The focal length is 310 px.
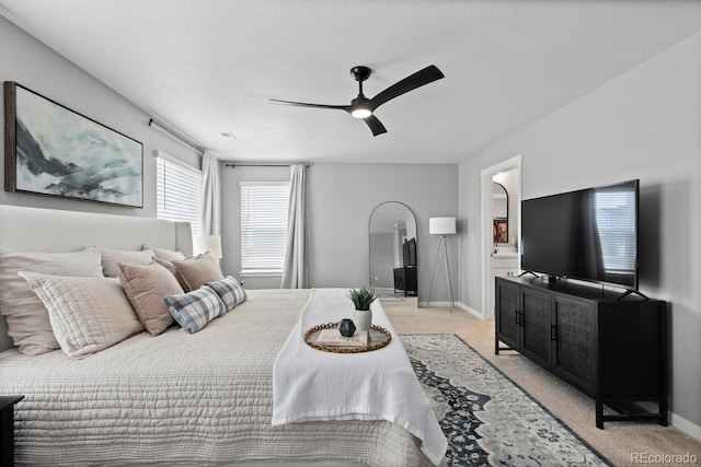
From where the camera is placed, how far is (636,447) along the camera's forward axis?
6.24 feet

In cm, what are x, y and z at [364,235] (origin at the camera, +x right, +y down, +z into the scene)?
(24, 4, 543)

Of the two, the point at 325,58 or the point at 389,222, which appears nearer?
the point at 325,58

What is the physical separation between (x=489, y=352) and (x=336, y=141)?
3.12 m

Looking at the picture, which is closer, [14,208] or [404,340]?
[14,208]

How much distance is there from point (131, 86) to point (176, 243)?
5.12 feet

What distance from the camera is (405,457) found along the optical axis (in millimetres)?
1294

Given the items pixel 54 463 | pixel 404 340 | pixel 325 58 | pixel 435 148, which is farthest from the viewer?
pixel 435 148

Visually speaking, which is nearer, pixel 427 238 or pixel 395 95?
pixel 395 95

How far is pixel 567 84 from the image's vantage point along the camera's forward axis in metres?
2.60

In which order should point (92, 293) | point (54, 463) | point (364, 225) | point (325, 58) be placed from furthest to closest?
point (364, 225)
point (325, 58)
point (92, 293)
point (54, 463)

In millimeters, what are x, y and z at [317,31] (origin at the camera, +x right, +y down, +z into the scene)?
(-204, -1236, 1919)

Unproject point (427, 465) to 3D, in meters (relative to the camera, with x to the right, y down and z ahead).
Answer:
(0.33, 0.98, 1.33)

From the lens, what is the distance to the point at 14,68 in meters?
1.90

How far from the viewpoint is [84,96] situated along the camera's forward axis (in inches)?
94.6

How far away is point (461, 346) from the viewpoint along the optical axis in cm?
357

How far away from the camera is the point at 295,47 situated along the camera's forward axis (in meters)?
2.08

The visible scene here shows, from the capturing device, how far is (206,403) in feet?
4.58

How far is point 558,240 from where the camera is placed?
283 cm

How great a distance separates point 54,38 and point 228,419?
254 cm

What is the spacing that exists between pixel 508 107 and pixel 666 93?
1.15m

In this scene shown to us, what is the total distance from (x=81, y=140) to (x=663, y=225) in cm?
418

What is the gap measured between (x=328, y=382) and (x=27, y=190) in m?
2.16
